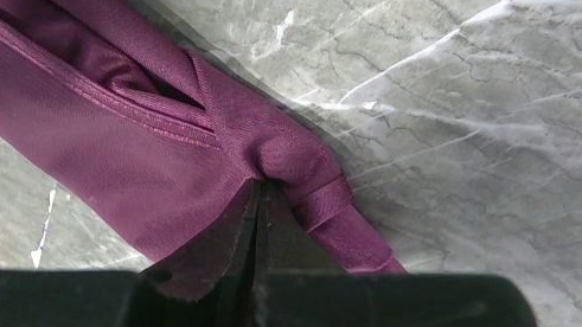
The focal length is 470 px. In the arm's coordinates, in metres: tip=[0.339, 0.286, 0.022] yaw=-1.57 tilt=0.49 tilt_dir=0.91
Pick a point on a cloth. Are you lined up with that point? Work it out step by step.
Cloth: pixel (125, 115)
Spot straight below the gripper: (271, 176)
Error right in the picture ≈ -0.042 m
Error up in the picture ≈ 0.022 m
Picture right, in the arm's axes = (cos(yaw), sin(yaw)) = (cos(-1.57), sin(-1.57)) = (0.001, -1.000)
Picture up, in the arm's axes = (-sin(yaw), cos(yaw)) = (1.000, 0.001)
Move = error right × picture right + error up × picture up = -0.042 × (0.001, -1.000) + 0.022 × (1.000, 0.001) = (0.022, 0.042) m
Goal = tip + move = (0.339, 0.286) + (0.022, 0.042) = (0.361, 0.328) m
Length of the move = √(0.022² + 0.042²) = 0.047 m
Lined up (within 0.02 m)? 0.047 ≥ 0.02, so no
